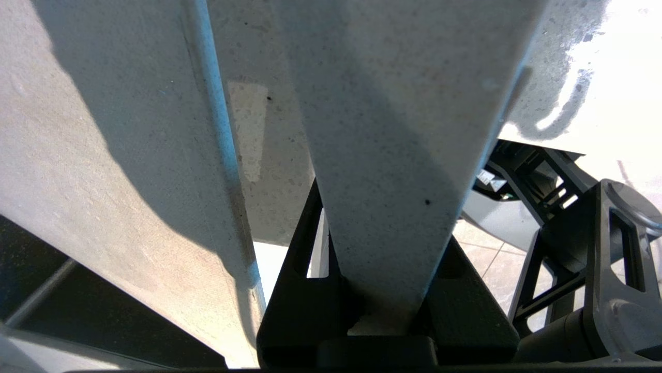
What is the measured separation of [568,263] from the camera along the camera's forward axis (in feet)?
2.059

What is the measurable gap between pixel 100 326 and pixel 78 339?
37 millimetres

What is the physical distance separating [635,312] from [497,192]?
592 millimetres

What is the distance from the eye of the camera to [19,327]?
0.595 metres

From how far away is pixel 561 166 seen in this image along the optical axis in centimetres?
70.5

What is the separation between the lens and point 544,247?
0.689 m

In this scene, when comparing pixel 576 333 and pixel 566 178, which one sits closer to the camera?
pixel 576 333

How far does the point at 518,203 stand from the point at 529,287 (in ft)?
1.368

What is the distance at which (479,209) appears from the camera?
0.998 metres

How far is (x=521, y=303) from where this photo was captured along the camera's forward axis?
0.534m

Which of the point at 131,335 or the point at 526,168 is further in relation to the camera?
the point at 526,168

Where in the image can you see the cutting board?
[382, 156]

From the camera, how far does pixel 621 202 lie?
565 millimetres

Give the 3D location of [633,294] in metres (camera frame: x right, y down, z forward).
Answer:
(0.374, 0.131, 0.401)

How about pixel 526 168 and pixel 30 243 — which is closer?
pixel 30 243

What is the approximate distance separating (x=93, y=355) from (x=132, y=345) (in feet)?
0.213

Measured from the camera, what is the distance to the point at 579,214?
630mm

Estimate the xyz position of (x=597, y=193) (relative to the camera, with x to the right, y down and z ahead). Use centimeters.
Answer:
(47.4, 1.1, 57.9)
